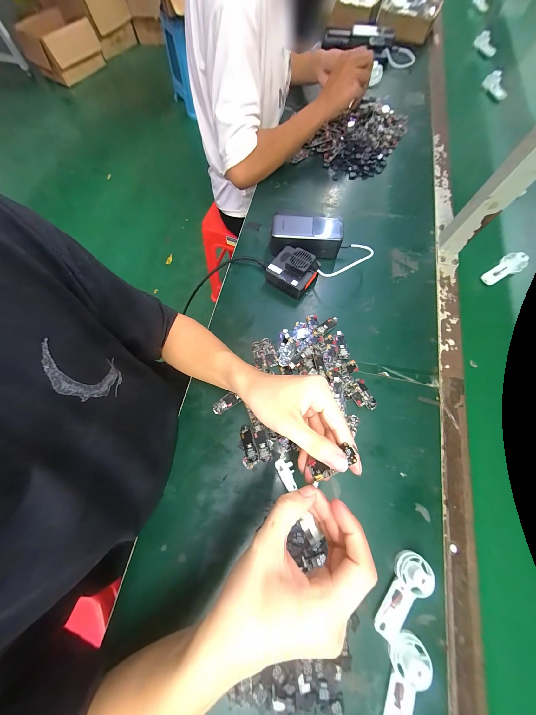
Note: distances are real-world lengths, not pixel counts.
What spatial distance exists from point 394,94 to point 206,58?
1.738 feet

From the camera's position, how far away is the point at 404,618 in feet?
0.870

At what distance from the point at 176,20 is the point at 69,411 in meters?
2.103

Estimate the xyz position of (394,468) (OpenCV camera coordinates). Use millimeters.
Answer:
(182, 160, 325)

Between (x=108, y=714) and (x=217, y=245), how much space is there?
103.9cm

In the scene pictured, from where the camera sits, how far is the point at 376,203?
1.623 feet

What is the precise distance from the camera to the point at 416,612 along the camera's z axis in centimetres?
26.9

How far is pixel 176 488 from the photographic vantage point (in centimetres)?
31.8

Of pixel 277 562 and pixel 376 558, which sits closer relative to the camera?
pixel 277 562

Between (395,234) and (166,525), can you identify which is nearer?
(166,525)

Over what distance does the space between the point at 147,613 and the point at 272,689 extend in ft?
0.525

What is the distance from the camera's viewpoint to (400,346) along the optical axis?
1.274ft

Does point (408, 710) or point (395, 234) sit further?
point (395, 234)

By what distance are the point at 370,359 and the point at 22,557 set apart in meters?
0.429

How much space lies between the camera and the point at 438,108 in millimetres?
587

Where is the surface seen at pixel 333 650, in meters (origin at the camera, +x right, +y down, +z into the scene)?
(0.041, 0.185, 0.142)

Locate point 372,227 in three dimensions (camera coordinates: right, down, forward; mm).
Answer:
(215, -268, 465)

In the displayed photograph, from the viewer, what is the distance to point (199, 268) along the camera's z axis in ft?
4.484

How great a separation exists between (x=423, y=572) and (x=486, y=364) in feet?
1.684

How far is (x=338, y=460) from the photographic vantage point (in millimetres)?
197

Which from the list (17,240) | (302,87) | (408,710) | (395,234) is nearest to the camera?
(17,240)

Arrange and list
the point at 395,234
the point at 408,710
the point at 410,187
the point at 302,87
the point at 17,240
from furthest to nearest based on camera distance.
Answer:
the point at 302,87 > the point at 410,187 > the point at 395,234 > the point at 408,710 > the point at 17,240

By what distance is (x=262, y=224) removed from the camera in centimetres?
48.0
